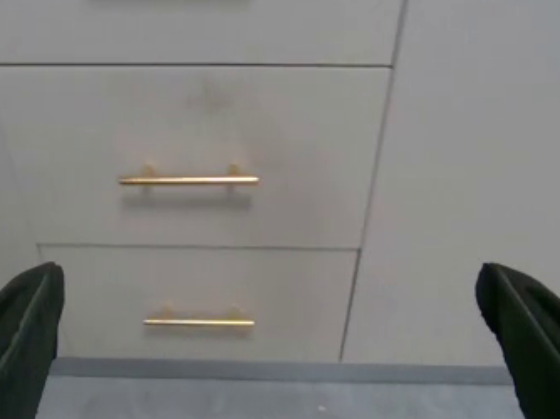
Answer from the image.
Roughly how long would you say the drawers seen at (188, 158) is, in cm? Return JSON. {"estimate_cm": 40}
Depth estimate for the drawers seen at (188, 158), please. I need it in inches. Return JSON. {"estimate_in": 24}
